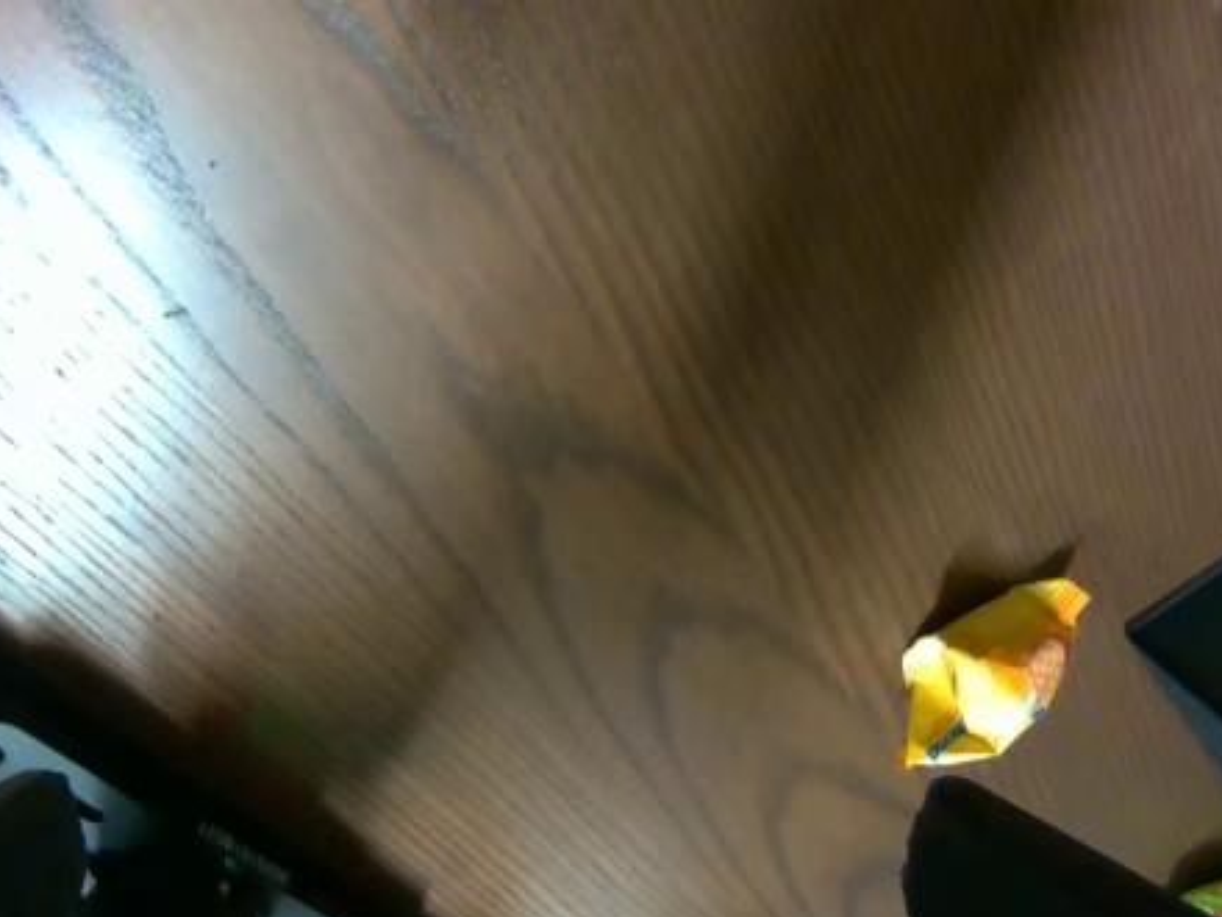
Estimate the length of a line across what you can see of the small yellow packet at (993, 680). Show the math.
Actual size ≈ 4.4 cm
Edges: (961, 620), (1020, 729)
Apparent size = √((1020 - 961)² + (729 - 620)²) = 124 px
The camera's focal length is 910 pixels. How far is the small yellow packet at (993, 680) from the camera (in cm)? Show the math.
Distance from the camera = focal length × actual size / apparent size = 910 × 4.4 / 124 = 32.3 cm
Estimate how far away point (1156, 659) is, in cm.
35.5
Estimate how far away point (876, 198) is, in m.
0.250
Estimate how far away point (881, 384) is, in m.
0.283
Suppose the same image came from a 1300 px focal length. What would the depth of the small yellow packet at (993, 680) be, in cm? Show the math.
Distance from the camera = focal length × actual size / apparent size = 1300 × 4.4 / 124 = 46.1 cm
